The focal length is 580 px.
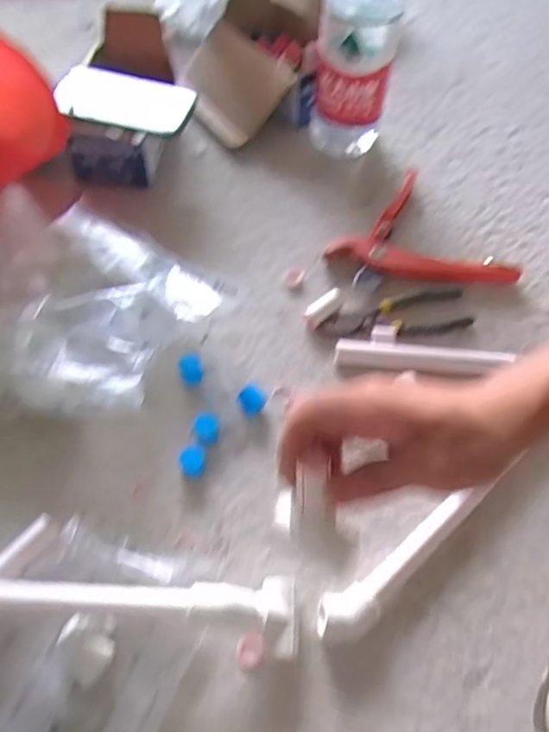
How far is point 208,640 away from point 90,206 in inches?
17.93

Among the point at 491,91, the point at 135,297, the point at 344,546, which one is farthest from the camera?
the point at 491,91

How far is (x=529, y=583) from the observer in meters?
0.48

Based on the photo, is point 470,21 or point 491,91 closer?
point 491,91

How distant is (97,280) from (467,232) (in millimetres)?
427

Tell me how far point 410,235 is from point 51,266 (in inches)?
15.57

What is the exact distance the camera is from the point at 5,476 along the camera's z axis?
1.702 ft

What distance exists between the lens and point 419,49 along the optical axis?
0.88 metres

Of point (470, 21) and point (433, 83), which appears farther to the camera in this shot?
point (470, 21)

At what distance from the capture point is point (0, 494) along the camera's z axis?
0.52 metres

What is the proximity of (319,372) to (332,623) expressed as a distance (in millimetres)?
243

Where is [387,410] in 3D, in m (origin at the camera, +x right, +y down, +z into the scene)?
(0.062, 0.025, 0.319)

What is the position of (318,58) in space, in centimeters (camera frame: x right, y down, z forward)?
(5.1, -36.2, 67.9)

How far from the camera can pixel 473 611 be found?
18.39 inches

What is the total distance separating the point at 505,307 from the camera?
619 millimetres

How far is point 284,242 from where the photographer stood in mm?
672

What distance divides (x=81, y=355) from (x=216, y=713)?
0.31 metres

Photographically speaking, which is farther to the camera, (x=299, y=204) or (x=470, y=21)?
(x=470, y=21)

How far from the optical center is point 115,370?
19.38 inches

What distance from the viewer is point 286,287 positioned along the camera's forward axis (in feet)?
2.08

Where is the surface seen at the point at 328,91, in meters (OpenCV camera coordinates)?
(0.063, -0.319, 0.670)

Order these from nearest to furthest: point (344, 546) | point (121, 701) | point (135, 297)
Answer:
point (344, 546) → point (121, 701) → point (135, 297)

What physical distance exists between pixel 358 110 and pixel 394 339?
29.2 centimetres
